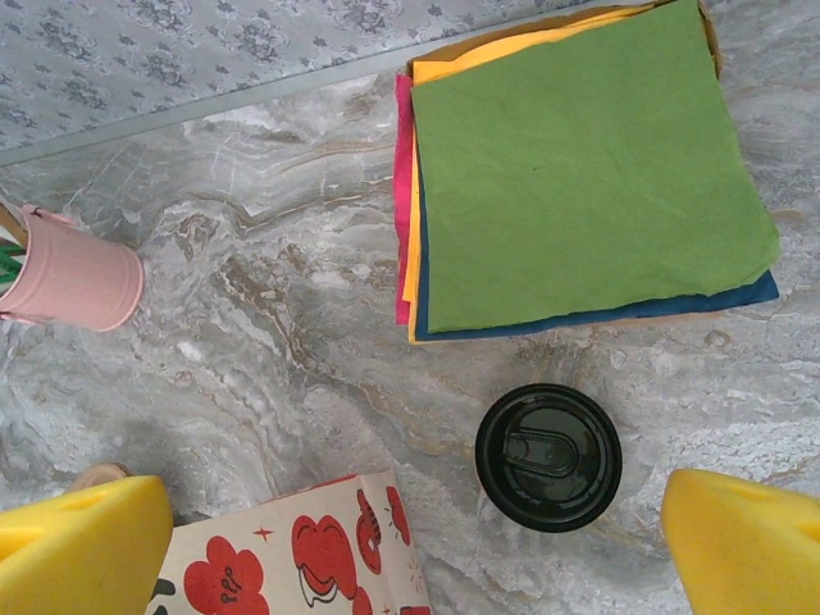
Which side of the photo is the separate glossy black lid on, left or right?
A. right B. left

A. right

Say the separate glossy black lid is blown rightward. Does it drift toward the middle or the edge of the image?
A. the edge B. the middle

A. the edge

